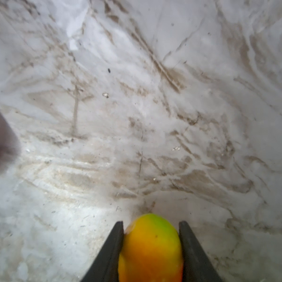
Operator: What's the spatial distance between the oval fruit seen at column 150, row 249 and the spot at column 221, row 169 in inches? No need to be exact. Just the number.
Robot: 3
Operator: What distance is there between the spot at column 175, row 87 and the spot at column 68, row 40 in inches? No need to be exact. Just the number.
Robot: 3
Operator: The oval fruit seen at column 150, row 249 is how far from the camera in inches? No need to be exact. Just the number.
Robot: 3
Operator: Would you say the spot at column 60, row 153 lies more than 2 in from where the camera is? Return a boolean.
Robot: true
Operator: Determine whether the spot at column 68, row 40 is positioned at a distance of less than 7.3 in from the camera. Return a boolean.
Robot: true
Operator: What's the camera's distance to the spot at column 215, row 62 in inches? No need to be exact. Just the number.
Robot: 5
